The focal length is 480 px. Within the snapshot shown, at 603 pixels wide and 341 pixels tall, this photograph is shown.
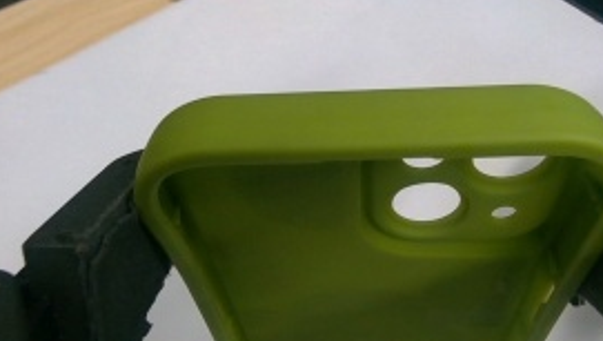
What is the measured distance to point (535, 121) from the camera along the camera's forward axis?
6.6 cm

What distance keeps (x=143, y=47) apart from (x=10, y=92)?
9.1 cm

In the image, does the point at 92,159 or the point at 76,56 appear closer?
the point at 92,159

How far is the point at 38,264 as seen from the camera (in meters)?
0.067

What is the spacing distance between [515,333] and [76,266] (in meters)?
0.088

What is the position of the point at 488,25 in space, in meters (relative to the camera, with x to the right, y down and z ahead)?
(0.162, -0.125, 0.405)

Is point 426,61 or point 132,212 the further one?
point 426,61

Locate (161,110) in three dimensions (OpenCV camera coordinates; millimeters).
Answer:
(-93, -41, 326)

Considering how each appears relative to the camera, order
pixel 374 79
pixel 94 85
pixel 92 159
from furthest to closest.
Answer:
1. pixel 374 79
2. pixel 94 85
3. pixel 92 159

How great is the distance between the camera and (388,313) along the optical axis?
0.346 ft

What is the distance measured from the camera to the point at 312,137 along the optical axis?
0.219ft

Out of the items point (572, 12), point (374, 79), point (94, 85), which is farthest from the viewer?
point (572, 12)

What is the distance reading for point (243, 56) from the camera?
357 mm

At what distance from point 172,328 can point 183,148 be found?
0.211m

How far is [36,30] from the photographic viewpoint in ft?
1.249

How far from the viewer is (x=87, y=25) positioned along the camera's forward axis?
388 mm

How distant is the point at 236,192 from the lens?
0.081 metres

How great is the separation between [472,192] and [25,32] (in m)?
0.400

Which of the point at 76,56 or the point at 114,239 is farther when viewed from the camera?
the point at 76,56

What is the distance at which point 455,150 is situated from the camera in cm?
6.5

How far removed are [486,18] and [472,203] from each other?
0.379m

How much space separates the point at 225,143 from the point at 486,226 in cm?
4.9

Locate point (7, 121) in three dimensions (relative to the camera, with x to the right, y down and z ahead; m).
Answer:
(-0.185, -0.031, 0.310)
